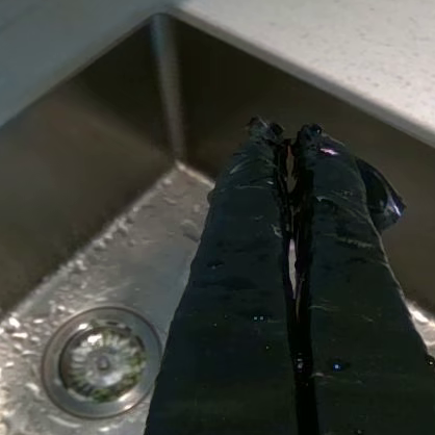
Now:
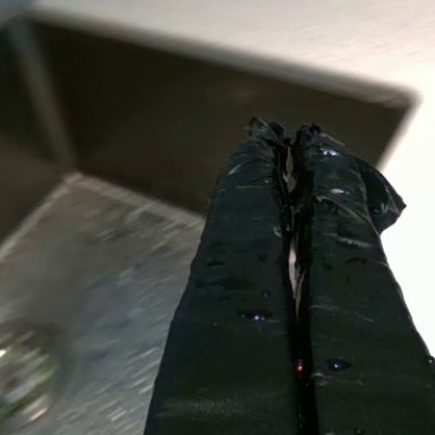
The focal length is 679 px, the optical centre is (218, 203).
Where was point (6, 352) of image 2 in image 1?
[101, 337]
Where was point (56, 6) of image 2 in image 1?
[202, 13]
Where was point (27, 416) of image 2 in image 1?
[120, 403]
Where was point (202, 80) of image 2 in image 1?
[340, 121]
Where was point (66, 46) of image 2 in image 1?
[205, 52]
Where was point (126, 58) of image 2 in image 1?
[266, 80]
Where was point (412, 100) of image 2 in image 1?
out of view
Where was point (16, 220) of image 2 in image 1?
[123, 202]
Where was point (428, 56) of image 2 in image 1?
out of view
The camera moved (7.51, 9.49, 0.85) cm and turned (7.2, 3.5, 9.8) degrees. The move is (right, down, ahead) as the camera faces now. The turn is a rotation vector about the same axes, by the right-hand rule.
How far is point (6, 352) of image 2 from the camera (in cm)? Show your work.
Same point in image 1: (101, 337)
Lens distortion: small
Corrected for the turn = (101, 337) rotated by (-7.2, -3.5, -9.8) degrees = (86, 453)
Parallax in y = 453 - 352 = 101 px
Pixels from centre = 453 - 203 = 250 px
Depth = (focal length * move down - pixels from centre * move ahead) / parallax = (679 * 9.49 - 250 * 0.85) / 101 = (6443.71 - 212.5) / 101 = 6231.21 / 101 = 61.7 cm
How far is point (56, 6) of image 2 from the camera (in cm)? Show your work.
Same point in image 1: (202, 13)
Lens distortion: small
Corrected for the turn = (202, 13) rotated by (-7.2, -3.5, -9.8) degrees = (137, 110)
Parallax in y = 110 - 6 = 104 px
Pixels from centre = 110 - 203 = -93 px
Depth = (focal length * move down - pixels from centre * move ahead) / parallax = (679 * 9.49 - (-93) * 0.85) / 104 = (6443.71 - (-79.05)) / 104 = 6522.76 / 104 = 62.7 cm
